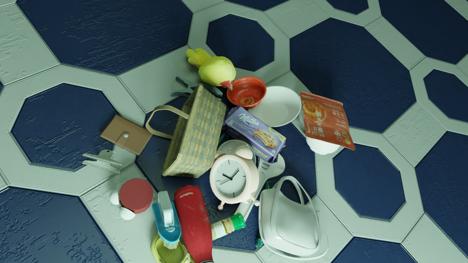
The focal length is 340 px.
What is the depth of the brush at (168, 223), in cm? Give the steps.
Opposite edges: (160, 191), (174, 249)
True size across the line of sight ≈ 14.5 cm
Apparent size = √((174 - 160)² + (249 - 191)²) = 60 px
Depth = focal length · true size / apparent size = 340 · 14.5 / 60 = 82.2 cm
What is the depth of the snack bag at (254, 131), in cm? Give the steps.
Opposite edges: (226, 116), (279, 152)
True size across the line of sight ≈ 19.6 cm
Apparent size = √((279 - 226)² + (152 - 116)²) = 64 px
Depth = focal length · true size / apparent size = 340 · 19.6 / 64 = 104.1 cm
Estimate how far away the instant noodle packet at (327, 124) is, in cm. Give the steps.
Opposite edges: (300, 91), (354, 150)
True size across the line of sight ≈ 25.1 cm
Apparent size = √((354 - 300)² + (150 - 91)²) = 80 px
Depth = focal length · true size / apparent size = 340 · 25.1 / 80 = 106.7 cm
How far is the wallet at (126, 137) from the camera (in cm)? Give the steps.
Opposite edges: (107, 125), (146, 145)
True size across the line of sight ≈ 12.3 cm
Apparent size = √((146 - 107)² + (145 - 125)²) = 44 px
Depth = focal length · true size / apparent size = 340 · 12.3 / 44 = 95.0 cm
